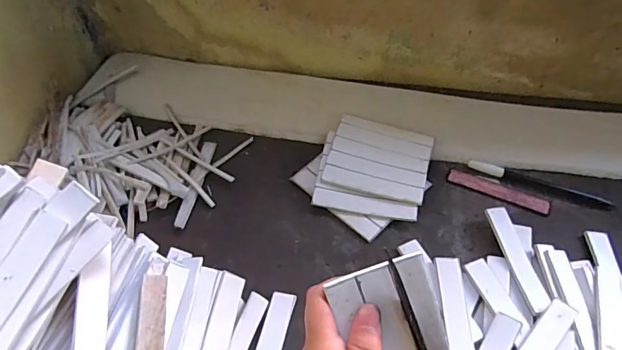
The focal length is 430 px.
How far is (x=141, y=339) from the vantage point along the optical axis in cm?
31.5

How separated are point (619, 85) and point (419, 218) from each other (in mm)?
309

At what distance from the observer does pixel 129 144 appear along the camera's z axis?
18.99 inches

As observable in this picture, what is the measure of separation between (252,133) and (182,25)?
170 mm

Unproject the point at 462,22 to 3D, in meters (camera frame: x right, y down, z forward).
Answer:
(0.171, -0.173, 0.491)

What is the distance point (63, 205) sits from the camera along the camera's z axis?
29.4 centimetres

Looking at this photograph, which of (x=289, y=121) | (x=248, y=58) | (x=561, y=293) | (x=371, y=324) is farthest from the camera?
(x=248, y=58)

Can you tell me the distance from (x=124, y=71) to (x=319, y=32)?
259mm

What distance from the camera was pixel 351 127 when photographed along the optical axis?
494 millimetres

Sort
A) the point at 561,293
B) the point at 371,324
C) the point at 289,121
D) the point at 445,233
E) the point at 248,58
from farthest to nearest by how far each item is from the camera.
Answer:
the point at 248,58 → the point at 289,121 → the point at 445,233 → the point at 561,293 → the point at 371,324

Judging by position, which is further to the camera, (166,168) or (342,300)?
(166,168)

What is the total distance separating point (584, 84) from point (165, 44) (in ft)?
1.732

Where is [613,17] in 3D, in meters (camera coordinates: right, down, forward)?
(0.319, -0.165, 0.458)

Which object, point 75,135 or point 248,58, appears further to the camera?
point 248,58

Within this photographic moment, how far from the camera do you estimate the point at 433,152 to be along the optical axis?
0.487 metres

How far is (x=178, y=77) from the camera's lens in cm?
57.8

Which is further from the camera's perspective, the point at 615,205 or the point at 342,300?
the point at 615,205

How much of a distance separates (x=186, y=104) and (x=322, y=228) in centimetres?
24.4

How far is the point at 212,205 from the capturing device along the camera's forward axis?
1.481ft

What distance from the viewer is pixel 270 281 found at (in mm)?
399

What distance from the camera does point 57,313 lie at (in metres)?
0.300

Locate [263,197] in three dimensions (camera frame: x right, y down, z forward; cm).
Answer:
(-5.1, 2.4, 46.0)

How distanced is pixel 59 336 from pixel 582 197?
19.49 inches
